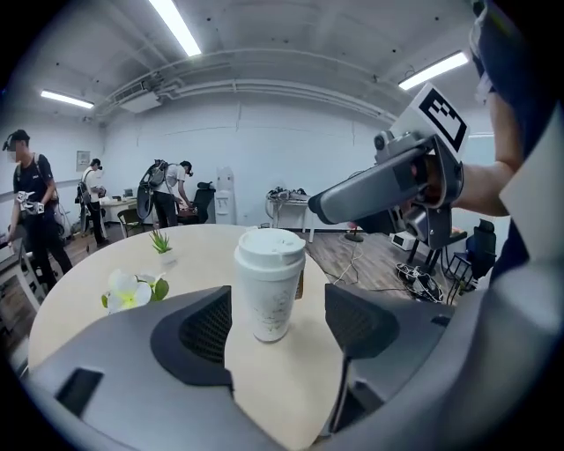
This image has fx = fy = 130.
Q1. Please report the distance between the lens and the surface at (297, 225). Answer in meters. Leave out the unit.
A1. 2.82

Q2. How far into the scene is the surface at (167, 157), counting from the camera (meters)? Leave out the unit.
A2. 2.13

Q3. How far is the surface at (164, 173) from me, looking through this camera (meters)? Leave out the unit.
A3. 1.29

